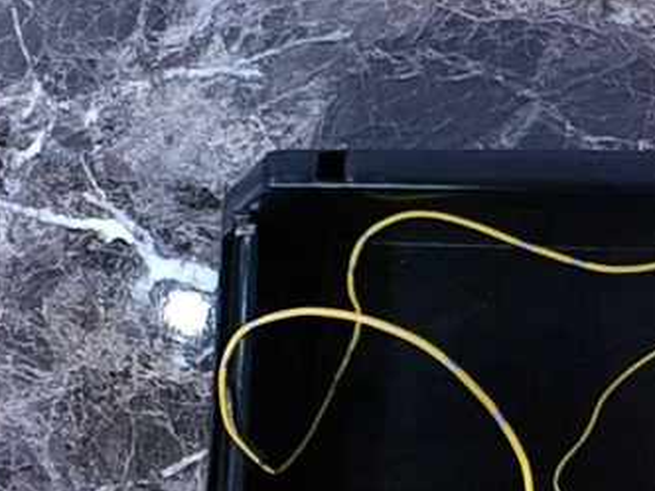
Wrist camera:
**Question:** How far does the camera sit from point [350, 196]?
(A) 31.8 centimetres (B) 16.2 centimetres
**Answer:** (B) 16.2 centimetres

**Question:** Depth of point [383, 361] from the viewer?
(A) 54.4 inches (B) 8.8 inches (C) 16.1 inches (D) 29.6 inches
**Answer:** (B) 8.8 inches

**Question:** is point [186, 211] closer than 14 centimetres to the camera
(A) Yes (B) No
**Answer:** (B) No

